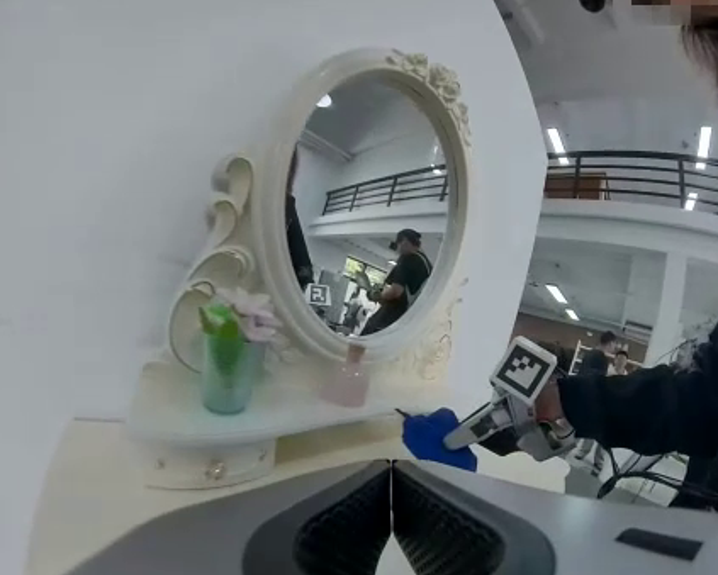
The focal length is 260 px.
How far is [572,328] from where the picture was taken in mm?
3876

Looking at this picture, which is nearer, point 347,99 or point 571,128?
point 347,99

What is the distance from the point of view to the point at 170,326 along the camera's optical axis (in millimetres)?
311

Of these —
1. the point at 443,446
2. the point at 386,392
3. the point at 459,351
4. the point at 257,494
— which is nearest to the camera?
the point at 257,494

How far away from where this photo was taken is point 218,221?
13.36 inches

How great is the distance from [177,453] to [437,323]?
0.590m

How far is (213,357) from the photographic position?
0.276m

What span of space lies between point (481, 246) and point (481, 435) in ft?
1.911

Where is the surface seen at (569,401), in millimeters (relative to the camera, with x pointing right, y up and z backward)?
(269, -138, -240)

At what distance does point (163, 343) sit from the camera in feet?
1.068

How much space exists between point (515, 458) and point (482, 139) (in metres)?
0.869

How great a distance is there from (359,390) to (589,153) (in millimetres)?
3987

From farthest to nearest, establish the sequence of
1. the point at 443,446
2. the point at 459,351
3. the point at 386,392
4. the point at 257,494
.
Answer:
the point at 459,351, the point at 386,392, the point at 443,446, the point at 257,494

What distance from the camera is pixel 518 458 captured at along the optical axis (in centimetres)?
46.1

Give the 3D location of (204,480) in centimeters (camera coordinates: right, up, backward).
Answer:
(-19.3, -21.8, -23.2)

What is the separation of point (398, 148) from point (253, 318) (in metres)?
0.466

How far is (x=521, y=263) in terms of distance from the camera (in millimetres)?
998

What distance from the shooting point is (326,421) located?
339 mm

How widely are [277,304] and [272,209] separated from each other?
0.139 meters

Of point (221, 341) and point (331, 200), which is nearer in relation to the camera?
point (221, 341)

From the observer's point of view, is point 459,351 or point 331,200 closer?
point 331,200

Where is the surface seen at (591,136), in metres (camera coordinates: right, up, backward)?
(3.777, 2.811, -3.126)

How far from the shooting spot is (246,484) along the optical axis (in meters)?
0.265
